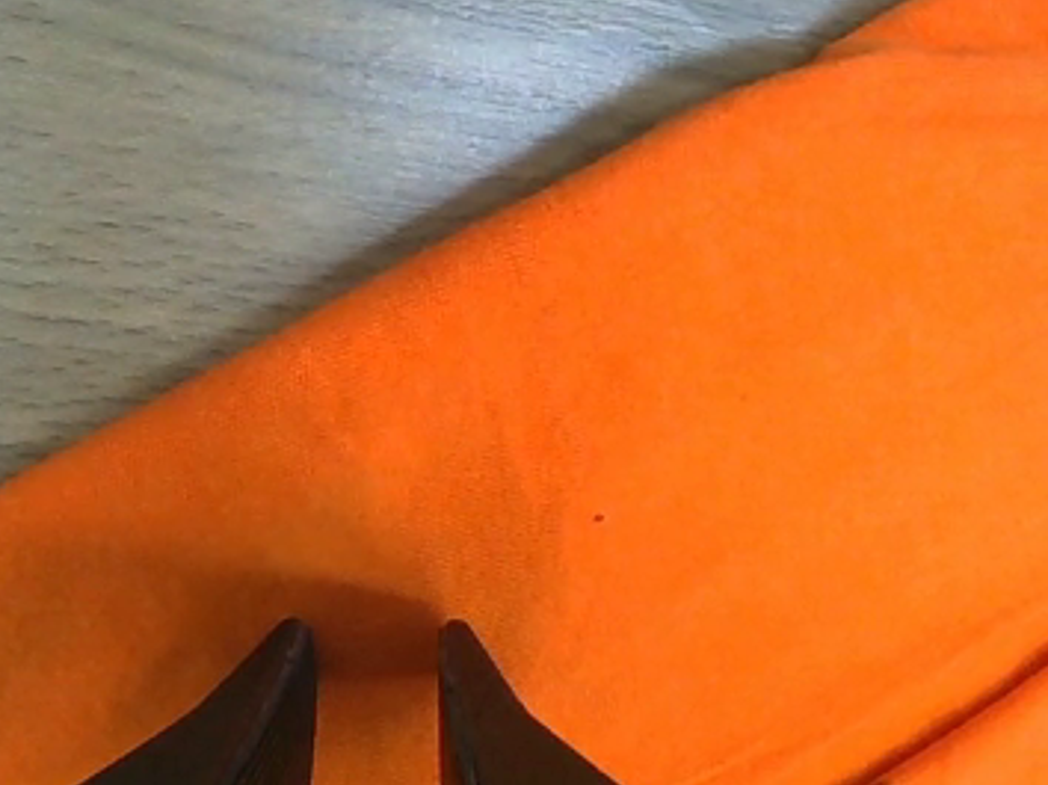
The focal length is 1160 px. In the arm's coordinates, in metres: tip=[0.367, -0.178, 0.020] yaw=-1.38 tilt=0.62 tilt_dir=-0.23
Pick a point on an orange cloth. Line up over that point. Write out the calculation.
Orange cloth: pixel (860, 398)
Going straight down, the gripper lands at: (362, 641)
Offset right in the image ≈ 0.070 m
Offset up in the image ≈ 0.028 m
Image right, in the arm's axes = (cos(yaw), sin(yaw)) = (cos(-1.38), sin(-1.38)) = (0.190, -0.982)
Image up, in the arm's axes = (-sin(yaw), cos(yaw)) = (0.982, 0.190)
Move = offset right · image right + offset up · image up = 0.070 · (0.190, -0.982) + 0.028 · (0.982, 0.190) = (0.041, -0.063) m
Goal = tip + move = (0.367, -0.178) + (0.041, -0.063) = (0.408, -0.241) m
Distance to move = √(0.041² + (-0.063)²) = 0.075 m
Lined up already (within 0.02 m)? 0.075 ≥ 0.02, so no
